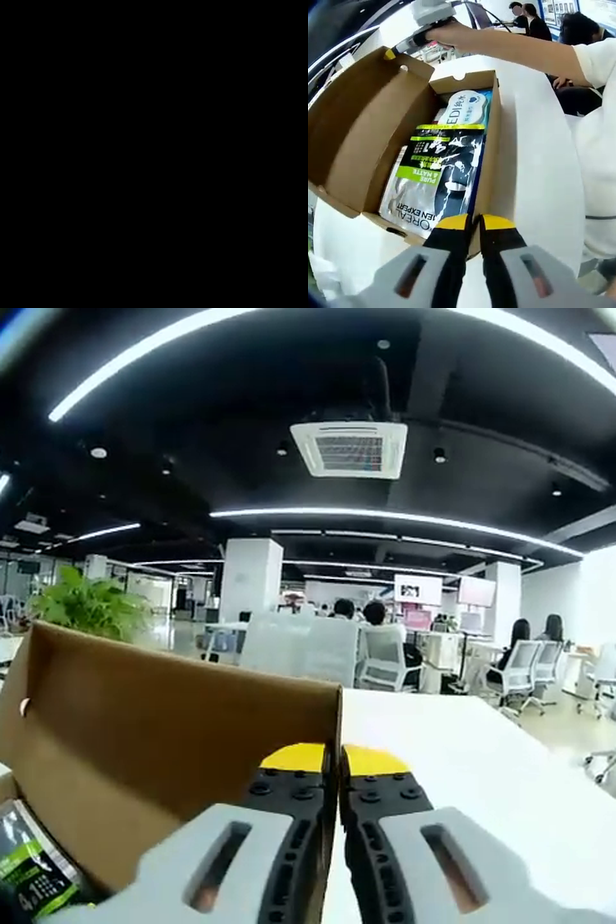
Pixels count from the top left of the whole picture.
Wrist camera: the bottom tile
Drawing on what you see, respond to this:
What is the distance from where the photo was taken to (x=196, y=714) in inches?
6.28

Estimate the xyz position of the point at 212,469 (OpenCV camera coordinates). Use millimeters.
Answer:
(-1172, -1763, 2759)

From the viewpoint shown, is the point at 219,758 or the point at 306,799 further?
the point at 219,758

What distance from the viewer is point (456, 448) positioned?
2026 mm

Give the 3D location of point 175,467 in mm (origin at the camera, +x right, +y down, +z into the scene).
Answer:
(-1636, -1792, 2628)

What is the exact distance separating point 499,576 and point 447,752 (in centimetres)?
556.2

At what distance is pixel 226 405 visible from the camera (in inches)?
68.89

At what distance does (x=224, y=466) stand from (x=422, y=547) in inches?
153.36

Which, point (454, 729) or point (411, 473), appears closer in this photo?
point (454, 729)

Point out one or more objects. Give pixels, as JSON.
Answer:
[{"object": "pouch", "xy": [15, 855]}, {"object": "potted green plant", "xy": [85, 605]}]

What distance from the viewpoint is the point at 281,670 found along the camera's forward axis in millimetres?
1003

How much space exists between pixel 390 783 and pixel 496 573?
5.952 metres

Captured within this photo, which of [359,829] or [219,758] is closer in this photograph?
[359,829]

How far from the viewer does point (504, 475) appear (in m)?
2.172

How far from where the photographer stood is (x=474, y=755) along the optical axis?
0.417 m

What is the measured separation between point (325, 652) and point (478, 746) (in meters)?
0.647

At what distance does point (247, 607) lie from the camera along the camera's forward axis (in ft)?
16.185

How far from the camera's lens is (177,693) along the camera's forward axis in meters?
0.163
